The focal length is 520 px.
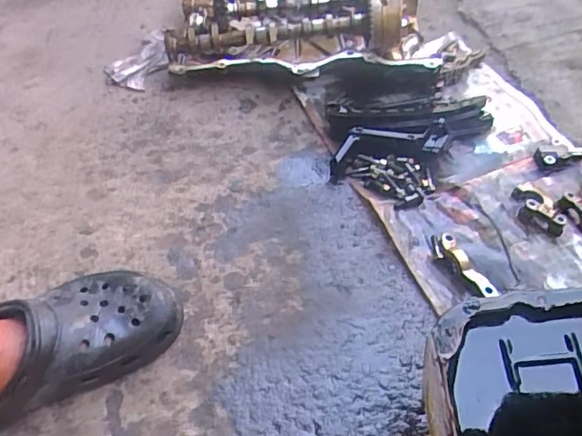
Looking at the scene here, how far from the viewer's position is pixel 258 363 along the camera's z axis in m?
0.519

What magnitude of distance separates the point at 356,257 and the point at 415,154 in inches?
6.71

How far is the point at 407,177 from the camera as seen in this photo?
2.209 feet

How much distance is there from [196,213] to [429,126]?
322mm

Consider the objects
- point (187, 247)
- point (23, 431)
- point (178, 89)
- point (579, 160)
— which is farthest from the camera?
point (178, 89)

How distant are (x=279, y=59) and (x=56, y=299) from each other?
1.508 feet

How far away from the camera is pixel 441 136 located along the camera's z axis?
67.7 centimetres

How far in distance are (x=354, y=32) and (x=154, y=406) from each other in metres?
0.555

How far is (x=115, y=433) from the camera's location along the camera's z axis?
1.545ft

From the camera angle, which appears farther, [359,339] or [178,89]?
[178,89]

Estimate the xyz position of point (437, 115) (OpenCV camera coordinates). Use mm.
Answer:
(194, -136, 684)

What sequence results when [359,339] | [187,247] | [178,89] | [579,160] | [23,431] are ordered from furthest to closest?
[178,89] → [579,160] → [187,247] → [359,339] → [23,431]

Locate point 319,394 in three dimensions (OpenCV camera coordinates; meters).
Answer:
(0.028, 0.173, 0.504)

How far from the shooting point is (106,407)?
19.06 inches

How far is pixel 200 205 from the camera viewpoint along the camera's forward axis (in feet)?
2.092

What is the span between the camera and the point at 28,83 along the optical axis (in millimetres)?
766

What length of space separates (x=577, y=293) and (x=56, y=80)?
2.407ft

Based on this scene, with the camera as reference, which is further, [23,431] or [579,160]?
[579,160]

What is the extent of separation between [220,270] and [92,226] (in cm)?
16.6

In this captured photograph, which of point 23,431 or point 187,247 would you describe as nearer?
point 23,431

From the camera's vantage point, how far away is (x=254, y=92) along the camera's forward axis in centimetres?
76.8

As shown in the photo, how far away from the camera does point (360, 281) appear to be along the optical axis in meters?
0.592

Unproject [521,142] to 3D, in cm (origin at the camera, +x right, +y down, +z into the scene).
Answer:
(31.6, -10.4, 70.6)
